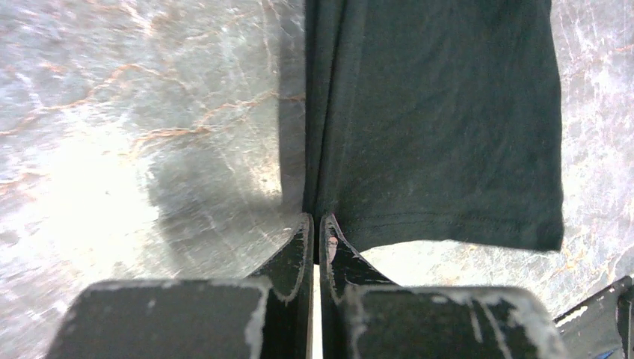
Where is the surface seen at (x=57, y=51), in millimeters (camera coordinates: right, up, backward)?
(-93, 45, -112)

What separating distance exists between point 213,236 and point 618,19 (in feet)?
1.13

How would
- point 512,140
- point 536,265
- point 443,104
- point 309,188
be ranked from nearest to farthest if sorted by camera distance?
point 309,188, point 443,104, point 512,140, point 536,265

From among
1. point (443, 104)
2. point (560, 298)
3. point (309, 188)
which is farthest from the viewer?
point (560, 298)

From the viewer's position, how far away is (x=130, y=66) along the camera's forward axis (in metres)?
0.12

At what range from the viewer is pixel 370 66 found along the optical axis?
157 millimetres

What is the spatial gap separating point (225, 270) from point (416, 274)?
113 mm

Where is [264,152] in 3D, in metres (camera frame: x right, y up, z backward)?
(-0.026, 0.013, -0.147)

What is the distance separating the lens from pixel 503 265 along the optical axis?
0.23 m

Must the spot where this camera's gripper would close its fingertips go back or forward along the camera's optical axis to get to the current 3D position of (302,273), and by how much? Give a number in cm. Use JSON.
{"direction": "back", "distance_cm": 6.8}

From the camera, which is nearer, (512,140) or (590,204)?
(512,140)

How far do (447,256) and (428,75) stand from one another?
0.11 meters

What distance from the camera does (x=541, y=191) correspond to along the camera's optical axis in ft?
0.72

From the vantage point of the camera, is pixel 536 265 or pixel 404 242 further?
pixel 536 265

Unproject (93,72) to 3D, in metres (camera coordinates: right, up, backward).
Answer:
(-0.083, 0.039, -0.117)

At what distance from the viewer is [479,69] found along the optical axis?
188 mm

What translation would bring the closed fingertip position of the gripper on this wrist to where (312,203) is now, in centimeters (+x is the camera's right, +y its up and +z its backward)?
(-0.2, 0.8, -0.7)

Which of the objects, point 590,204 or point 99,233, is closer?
point 99,233

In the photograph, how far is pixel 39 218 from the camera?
0.377ft

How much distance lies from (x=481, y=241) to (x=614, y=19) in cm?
21.5

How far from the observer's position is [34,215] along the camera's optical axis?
0.11 m

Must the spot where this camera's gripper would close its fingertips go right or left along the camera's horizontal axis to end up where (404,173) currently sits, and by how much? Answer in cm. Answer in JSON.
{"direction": "right", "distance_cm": 4.5}

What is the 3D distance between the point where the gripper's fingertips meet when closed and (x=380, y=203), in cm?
3.6

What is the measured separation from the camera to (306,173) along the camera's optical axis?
0.15 meters

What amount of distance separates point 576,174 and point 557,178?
41 mm

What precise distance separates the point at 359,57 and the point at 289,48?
3.4 centimetres

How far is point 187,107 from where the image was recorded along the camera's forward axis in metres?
0.13
